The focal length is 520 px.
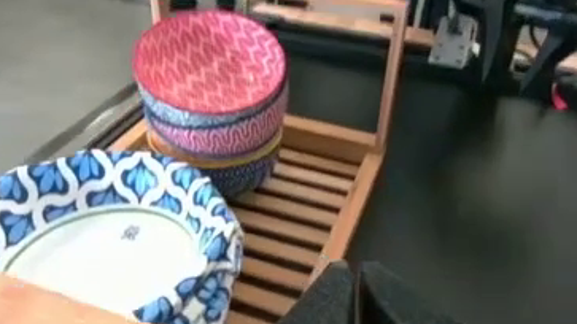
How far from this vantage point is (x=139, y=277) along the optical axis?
36.1 centimetres

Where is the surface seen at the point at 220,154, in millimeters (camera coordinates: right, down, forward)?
(-54, -5, 416)

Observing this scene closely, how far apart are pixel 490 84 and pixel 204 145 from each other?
0.439 m

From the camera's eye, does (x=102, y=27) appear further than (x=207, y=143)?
Yes

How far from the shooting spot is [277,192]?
19.31 inches

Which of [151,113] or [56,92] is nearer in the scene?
[151,113]

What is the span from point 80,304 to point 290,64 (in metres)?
0.602

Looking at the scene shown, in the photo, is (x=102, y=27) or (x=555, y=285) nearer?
(x=555, y=285)

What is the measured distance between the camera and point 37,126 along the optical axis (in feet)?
7.321

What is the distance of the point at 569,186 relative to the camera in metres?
0.505

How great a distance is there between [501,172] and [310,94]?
0.849ft

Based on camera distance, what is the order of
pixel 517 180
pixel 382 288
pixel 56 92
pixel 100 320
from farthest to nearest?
pixel 56 92, pixel 517 180, pixel 100 320, pixel 382 288

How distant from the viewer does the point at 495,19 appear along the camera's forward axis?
525 mm

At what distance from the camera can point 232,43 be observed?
0.467m

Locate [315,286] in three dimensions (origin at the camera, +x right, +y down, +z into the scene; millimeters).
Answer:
(5, 23, 92)

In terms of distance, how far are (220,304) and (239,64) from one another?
220 mm

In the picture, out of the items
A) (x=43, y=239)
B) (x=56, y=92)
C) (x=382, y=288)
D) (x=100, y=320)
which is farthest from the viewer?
(x=56, y=92)

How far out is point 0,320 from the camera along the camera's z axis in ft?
0.543

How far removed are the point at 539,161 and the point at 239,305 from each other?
361 millimetres

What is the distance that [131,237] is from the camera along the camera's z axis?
0.388 meters

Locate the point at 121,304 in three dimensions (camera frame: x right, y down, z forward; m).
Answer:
(-0.112, 0.096, 0.344)

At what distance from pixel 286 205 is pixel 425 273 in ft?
0.454

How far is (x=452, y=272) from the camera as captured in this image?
1.337 ft
